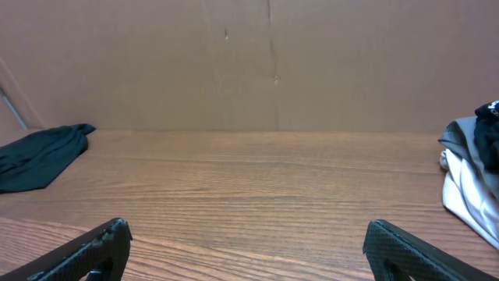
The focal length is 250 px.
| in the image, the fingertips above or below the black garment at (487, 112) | below |
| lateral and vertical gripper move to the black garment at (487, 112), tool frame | 32.6 centimetres right, 3.7 centimetres down |
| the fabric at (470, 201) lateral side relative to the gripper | right |
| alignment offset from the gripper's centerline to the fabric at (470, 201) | 28.1 centimetres right, 13.2 centimetres down |
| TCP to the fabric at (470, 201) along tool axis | 18.6 centimetres |
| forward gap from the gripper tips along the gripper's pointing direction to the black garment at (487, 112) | 25.7 centimetres |
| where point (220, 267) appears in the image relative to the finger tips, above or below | below |
